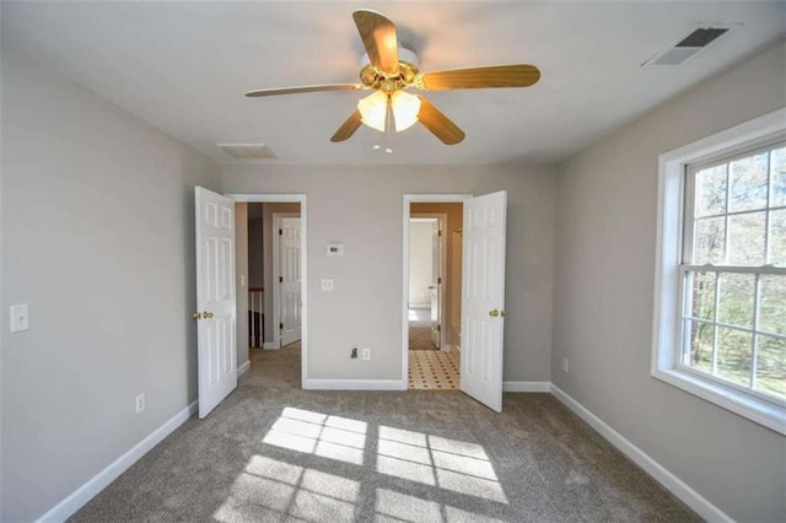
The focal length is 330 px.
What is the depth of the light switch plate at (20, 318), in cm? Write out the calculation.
Endpoints: (19, 304), (19, 331)
True size ≈ 13.1 cm
Size in pixels = 331 - 304 = 27 px
Distance = focal length · true size / size in pixels = 330 · 13.1 / 27 = 160.1 cm
